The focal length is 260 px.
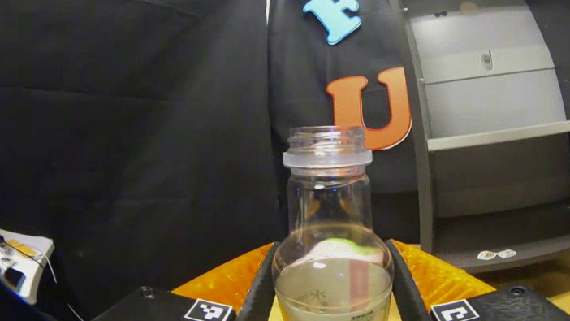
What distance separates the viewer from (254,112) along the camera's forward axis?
38.97 inches

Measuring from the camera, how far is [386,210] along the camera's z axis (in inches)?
30.75

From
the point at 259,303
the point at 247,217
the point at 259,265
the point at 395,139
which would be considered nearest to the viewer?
the point at 259,303

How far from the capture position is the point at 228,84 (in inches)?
36.68

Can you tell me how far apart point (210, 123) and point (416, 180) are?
0.715 meters

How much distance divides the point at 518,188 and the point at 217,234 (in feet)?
3.012

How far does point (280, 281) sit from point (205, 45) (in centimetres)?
98.3

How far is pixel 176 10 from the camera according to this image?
77.4cm

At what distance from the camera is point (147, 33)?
2.357 ft

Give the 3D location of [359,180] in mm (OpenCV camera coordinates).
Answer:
(32, 10, 109)

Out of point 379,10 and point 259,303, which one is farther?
point 379,10

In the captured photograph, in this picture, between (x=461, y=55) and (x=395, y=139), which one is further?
(x=395, y=139)

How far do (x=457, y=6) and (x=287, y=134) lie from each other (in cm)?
77.9

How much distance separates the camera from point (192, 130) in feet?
2.793

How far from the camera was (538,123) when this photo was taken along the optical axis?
37.8 cm

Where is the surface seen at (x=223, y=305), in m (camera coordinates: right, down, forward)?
(-0.027, 0.063, 0.083)

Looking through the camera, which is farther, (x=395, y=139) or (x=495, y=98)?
(x=395, y=139)

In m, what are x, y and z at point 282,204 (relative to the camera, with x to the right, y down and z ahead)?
(-0.012, 0.199, 1.026)

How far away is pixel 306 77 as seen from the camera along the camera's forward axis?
97.3 cm

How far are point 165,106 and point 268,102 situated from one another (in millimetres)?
433

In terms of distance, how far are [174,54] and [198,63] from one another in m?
0.101

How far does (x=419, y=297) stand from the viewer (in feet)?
0.271

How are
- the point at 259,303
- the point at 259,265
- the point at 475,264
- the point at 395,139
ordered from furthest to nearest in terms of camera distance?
the point at 395,139, the point at 475,264, the point at 259,265, the point at 259,303
